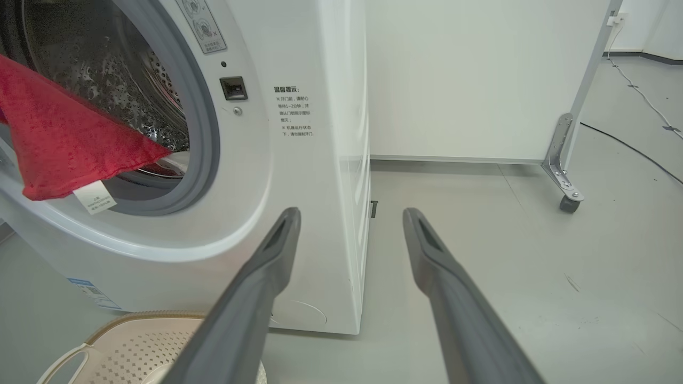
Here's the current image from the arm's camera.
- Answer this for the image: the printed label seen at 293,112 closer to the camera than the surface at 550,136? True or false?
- true
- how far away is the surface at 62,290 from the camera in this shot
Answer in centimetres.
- 62.8 cm
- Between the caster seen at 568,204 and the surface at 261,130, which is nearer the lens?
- the surface at 261,130
